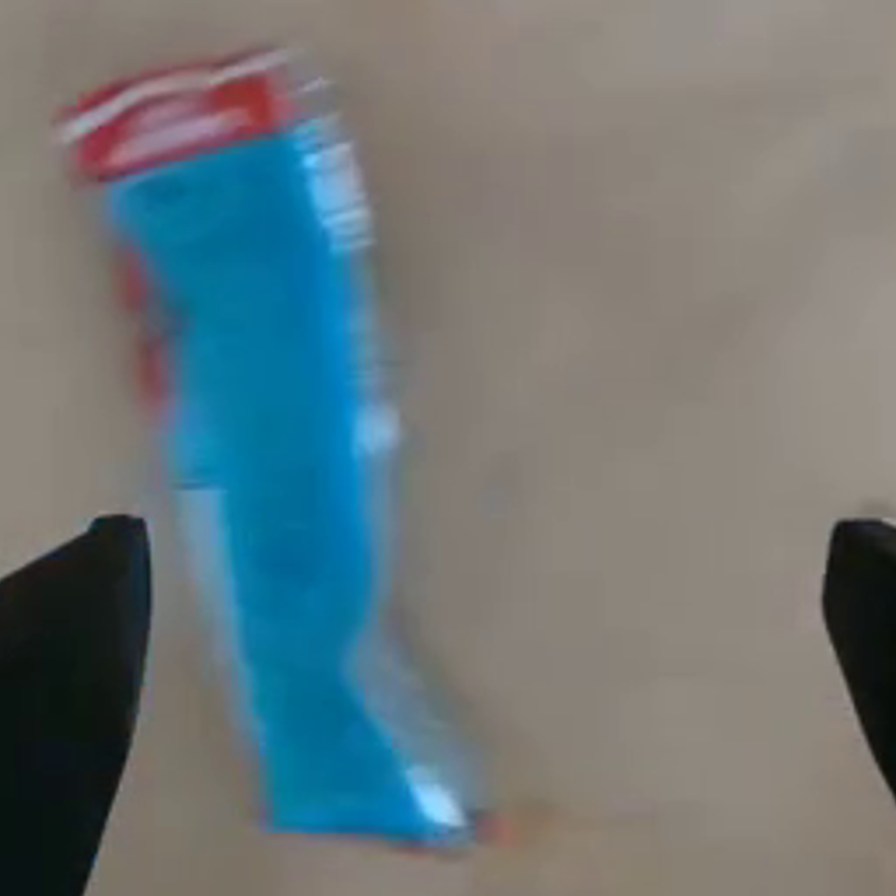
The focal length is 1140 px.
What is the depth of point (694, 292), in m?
0.184
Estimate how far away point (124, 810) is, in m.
0.207
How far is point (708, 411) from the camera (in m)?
0.190
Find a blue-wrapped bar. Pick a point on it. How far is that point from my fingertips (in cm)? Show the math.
Where the fingertips would meet: at (493, 565), depth ≈ 10.9 cm
Blue-wrapped bar: at (278, 449), depth ≈ 16.8 cm
Ahead = object depth - fingertip depth = 16.8 - 10.9 = 5.9 cm
Right of the fingertips ≈ -2.6 cm
Down from the fingertips ≈ -0.7 cm
Distance = sqrt(ahead^2 + right^2 + down^2) = sqrt(5.9^2 + (-2.6)^2 + (-0.7)^2) = 6.5 cm
